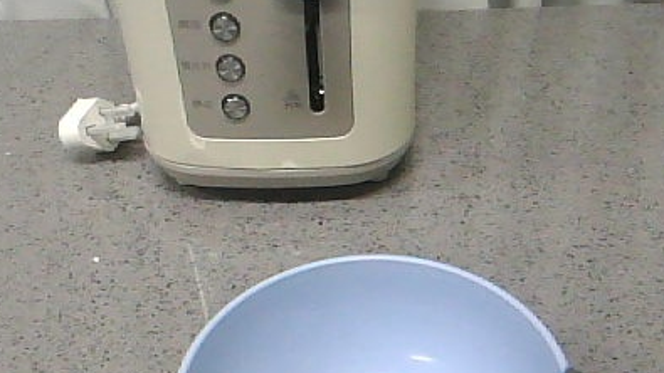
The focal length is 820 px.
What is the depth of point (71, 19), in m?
0.64
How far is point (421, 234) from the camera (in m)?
0.43
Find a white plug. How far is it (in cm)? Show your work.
Location: (93, 125)
Opposite edges: (100, 99), (100, 150)
Size in the image = 150 - 99 = 51 px
Real size ≈ 2.9 cm
Depth = focal length · real size / size in the image = 820 · 2.9 / 51 = 46.6 cm
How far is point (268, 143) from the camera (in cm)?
41.8
